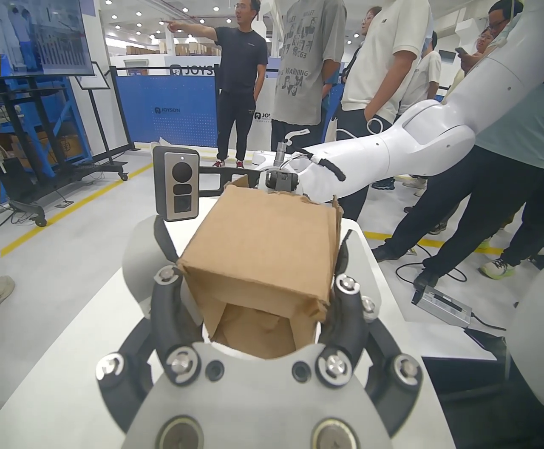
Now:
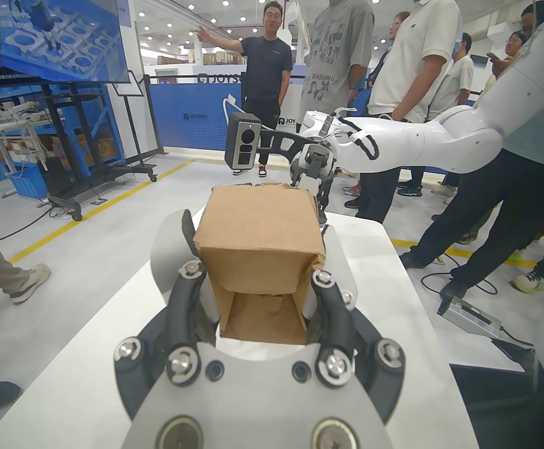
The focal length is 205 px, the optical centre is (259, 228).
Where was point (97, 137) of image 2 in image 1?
[60, 134]
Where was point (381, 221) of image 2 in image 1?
[356, 217]
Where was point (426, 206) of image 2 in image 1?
[398, 198]
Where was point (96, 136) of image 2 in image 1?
[59, 133]
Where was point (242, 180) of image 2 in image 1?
hidden
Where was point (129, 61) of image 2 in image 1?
[93, 52]
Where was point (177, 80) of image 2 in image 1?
[148, 71]
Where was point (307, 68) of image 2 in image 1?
[281, 62]
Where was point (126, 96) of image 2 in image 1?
[90, 89]
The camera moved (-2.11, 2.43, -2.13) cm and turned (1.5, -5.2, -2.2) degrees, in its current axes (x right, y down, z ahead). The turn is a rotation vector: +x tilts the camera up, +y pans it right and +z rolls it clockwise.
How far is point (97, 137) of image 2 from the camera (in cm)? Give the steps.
In image 1: (60, 134)
Lens distortion: too large to triangulate
Depth by eye ≈ 236.9 cm
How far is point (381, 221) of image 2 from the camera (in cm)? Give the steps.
In image 1: (356, 217)
Lens distortion: small
Corrected for the turn = (356, 217) rotated by (-1.5, 5.2, 2.2) degrees = (380, 226)
Shift in y = 226 - 221 = 5 px, too small to triangulate
Depth by eye ≈ 135.3 cm
